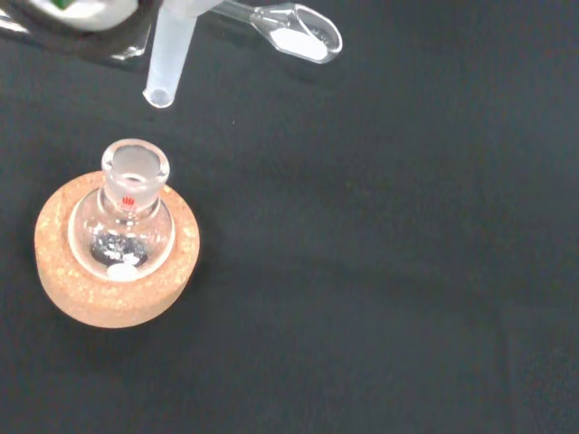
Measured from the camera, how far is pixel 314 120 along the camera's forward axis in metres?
0.397

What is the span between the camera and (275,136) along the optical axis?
0.378m

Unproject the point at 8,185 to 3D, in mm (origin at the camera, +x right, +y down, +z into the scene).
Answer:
(-152, -17, 299)

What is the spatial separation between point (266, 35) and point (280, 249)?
175mm

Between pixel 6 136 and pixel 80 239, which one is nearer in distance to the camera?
pixel 80 239

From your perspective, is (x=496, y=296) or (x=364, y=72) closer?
(x=496, y=296)

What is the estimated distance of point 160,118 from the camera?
0.352 m

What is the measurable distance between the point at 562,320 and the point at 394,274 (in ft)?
0.427

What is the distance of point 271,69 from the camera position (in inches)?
16.03

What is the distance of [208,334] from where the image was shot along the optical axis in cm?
29.7

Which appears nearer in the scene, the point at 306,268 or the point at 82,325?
the point at 82,325

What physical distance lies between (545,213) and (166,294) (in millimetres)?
309

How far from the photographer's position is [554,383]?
36.0 centimetres

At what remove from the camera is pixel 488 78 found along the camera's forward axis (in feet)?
1.612

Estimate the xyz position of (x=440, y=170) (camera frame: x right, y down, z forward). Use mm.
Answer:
(111, -36, 417)

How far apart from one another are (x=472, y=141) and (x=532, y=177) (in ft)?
0.187

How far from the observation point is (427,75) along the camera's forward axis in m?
0.464

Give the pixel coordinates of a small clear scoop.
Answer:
(294, 30)
